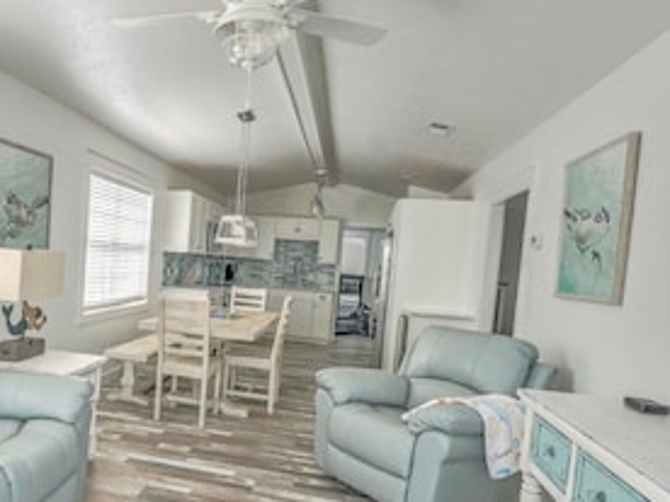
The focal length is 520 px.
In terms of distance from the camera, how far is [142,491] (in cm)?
259

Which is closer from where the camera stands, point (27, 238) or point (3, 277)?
point (3, 277)

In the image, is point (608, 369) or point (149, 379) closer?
point (608, 369)

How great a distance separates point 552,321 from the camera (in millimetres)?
3595

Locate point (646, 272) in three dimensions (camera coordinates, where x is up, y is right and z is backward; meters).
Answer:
(-0.12, 1.21, -2.68)

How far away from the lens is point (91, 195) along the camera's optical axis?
4364 mm

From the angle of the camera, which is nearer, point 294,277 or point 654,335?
point 654,335

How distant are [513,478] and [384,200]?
6336 mm

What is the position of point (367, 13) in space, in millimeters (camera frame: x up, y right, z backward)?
(1128, 72, -2771)

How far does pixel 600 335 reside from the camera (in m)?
3.00

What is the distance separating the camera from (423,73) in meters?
3.50

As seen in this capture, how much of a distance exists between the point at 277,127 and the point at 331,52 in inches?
68.8

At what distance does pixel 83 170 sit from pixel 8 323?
1831 mm

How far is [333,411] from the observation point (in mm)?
3146

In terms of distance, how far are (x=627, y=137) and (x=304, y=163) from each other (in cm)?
458

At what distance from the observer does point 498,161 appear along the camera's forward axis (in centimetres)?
515

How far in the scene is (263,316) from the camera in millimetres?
5394

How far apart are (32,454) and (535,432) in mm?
1973

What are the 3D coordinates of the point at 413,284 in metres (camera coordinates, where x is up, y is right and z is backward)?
(-0.36, 0.60, -5.45)

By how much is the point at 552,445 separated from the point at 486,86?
2.24 metres

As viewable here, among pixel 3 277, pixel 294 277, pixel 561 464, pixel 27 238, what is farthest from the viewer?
pixel 294 277

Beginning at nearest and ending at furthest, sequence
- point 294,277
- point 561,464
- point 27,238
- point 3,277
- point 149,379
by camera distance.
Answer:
point 561,464
point 3,277
point 27,238
point 149,379
point 294,277

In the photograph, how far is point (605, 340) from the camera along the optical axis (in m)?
2.94
